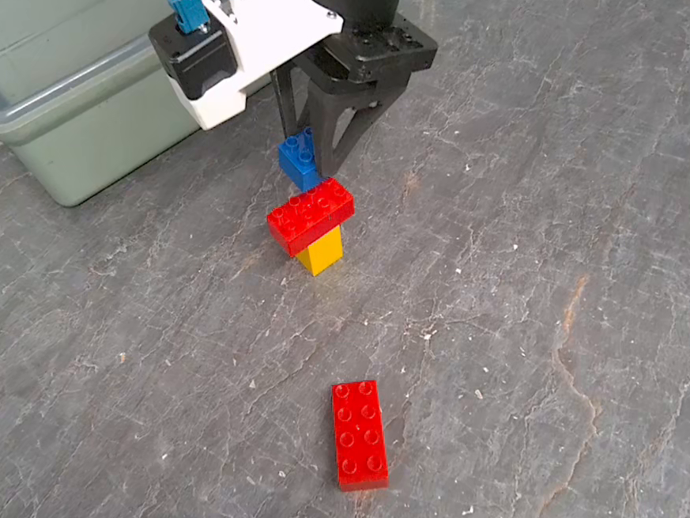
### Please determine how far apart point column 103, row 396 and point column 148, row 505 are. Measure in cm. Roughly is fine. Format: JSON
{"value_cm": 9}

### Check which of point column 103, row 396 and point column 473, row 489 is farther from the camera. Format: JSON
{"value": "point column 103, row 396"}

### Which is farther from the spot the photo was taken from, point column 577, row 316 or point column 148, row 505? Format: JSON
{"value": "point column 577, row 316"}

### Give me the range from the camera to point column 499, row 382. Measure in cm. Roughly is fine. Format: JSON
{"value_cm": 38}

### What's the depth to point column 550, row 94? Measure in cm. Roughly is fine. Format: JSON
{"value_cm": 54}

### From this vantage point, how far off is point column 140, row 190? Measure in cm. Roughly is fine. Format: JSON
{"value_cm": 52}

### Please compute the straight-line distance between point column 473, row 489 and point column 577, row 316. Measure in cm. Roughly is fine. Format: JSON
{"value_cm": 15}

